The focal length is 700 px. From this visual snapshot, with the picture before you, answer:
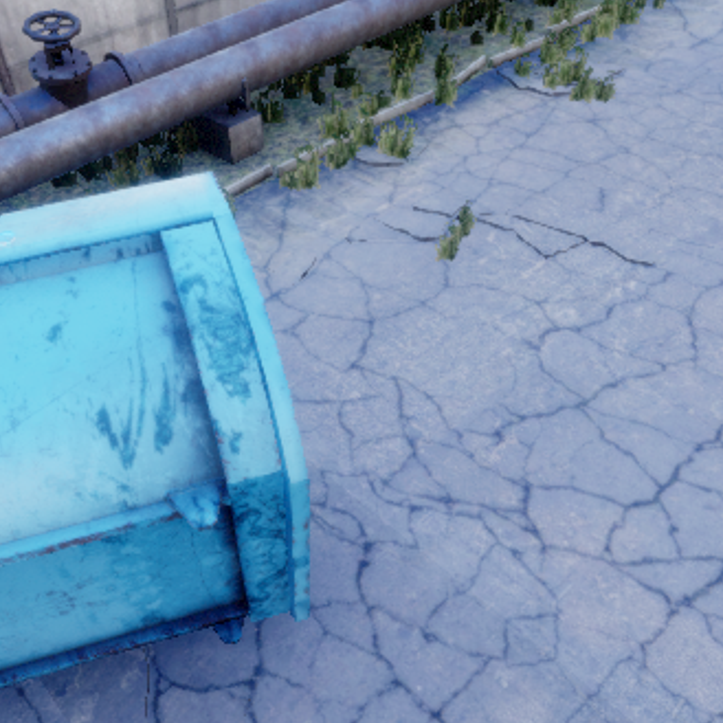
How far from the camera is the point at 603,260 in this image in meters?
8.18

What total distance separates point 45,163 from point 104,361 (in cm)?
559

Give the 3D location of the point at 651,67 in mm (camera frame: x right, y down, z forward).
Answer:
(4219, -4308, 11906)

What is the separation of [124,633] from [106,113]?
6277 millimetres

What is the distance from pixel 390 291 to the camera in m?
7.74

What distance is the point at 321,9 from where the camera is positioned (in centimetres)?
1097

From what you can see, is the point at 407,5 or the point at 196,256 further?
the point at 407,5

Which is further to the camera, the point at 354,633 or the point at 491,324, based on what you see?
the point at 491,324

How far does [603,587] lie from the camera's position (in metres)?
5.18

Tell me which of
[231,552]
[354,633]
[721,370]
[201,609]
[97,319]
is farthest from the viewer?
[721,370]

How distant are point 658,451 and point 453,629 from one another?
2.46 meters

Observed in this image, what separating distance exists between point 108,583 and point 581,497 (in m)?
3.81

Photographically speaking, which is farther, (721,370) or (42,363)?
(721,370)

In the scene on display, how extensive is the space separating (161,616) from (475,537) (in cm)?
254

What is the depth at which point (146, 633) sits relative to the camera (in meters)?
4.01

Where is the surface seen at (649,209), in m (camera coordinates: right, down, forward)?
(3.22, -1.66, 8.93)

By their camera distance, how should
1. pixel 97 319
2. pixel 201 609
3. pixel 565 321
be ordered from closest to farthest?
pixel 97 319 → pixel 201 609 → pixel 565 321

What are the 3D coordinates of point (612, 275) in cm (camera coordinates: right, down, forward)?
(255, -83, 798)

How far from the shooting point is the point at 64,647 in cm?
384

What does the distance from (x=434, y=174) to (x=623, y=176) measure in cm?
227

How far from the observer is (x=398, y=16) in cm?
1088

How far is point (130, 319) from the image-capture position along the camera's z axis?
3.21m

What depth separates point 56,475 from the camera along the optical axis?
299cm
